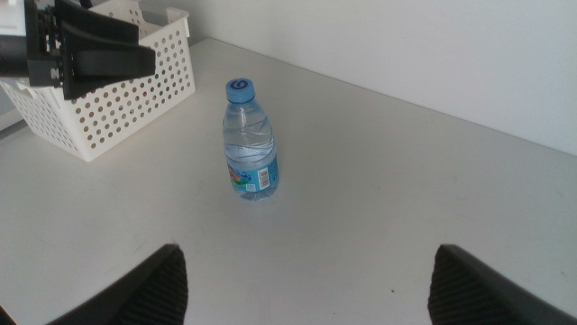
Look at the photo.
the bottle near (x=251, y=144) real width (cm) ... 6.1
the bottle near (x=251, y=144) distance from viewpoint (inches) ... 18.7
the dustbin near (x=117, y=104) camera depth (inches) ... 24.2
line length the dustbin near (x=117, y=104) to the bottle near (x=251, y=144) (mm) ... 262
